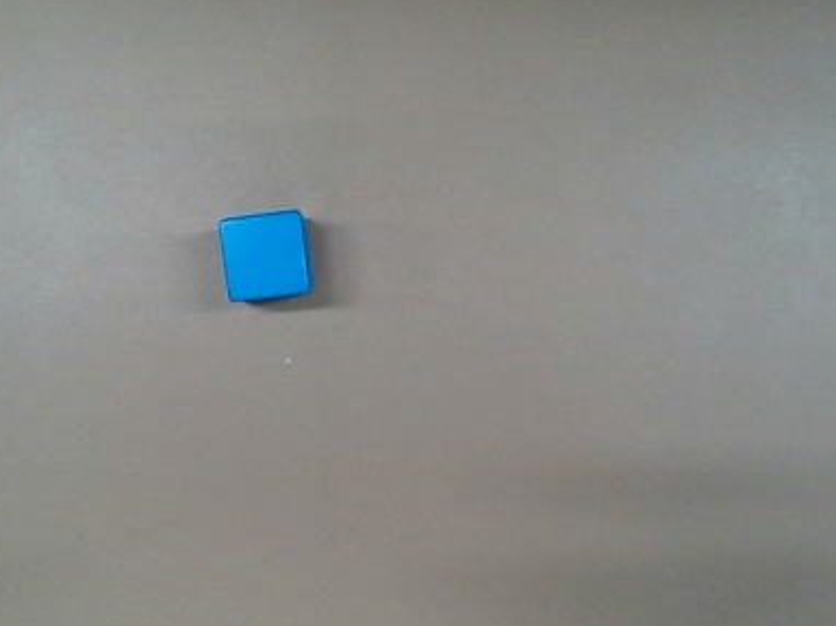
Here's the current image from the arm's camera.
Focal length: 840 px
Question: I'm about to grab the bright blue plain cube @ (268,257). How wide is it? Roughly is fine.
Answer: 5 cm

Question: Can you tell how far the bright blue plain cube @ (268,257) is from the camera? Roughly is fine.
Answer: 50 cm

